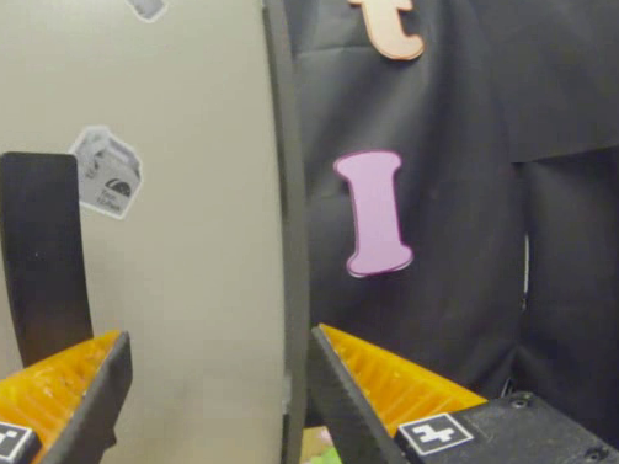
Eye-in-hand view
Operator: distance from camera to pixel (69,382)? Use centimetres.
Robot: 10.1 centimetres.
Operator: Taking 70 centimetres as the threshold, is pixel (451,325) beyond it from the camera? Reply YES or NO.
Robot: YES.
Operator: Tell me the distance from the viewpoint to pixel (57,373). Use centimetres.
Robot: 10.2 centimetres.
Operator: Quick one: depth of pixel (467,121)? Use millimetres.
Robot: 970 millimetres.
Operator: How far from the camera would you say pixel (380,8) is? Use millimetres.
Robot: 914 millimetres.
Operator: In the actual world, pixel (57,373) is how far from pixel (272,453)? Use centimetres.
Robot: 31.9 centimetres.
